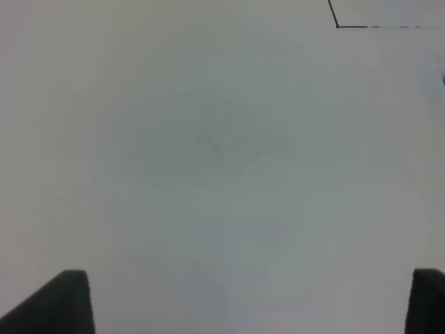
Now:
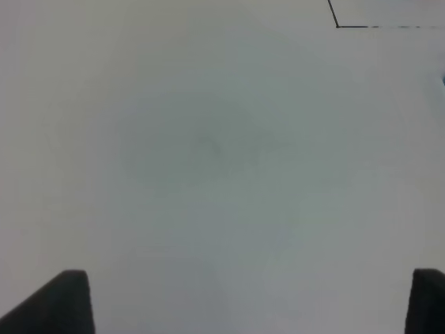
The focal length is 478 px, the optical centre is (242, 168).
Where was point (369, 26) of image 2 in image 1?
[369, 26]
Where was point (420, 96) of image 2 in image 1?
[419, 96]
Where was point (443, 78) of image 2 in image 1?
[443, 79]
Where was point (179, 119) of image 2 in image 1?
[179, 119]
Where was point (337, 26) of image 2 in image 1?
[337, 26]
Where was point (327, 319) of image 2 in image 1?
[327, 320]
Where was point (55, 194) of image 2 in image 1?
[55, 195]
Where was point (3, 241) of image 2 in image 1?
[3, 242]
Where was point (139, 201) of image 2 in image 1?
[139, 202]
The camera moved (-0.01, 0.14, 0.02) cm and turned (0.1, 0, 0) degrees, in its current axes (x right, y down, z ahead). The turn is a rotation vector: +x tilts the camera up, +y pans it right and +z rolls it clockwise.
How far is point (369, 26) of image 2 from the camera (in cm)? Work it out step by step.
In image 1: (369, 26)
Lens distortion: small
Without the rotation = (369, 26) rotated by (-0.1, 0, 0) degrees = (369, 27)
Shift in y = 27 − 26 = 1 px, too small to triangulate
Estimated depth ≈ 53.4 cm
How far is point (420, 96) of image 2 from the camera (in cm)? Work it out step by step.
In image 1: (419, 96)
Lens distortion: small
Without the rotation = (419, 96) rotated by (-0.1, 0, 0) degrees = (419, 97)
Shift in x = 419 − 420 = -1 px, too small to triangulate
Estimated depth ≈ 47.7 cm
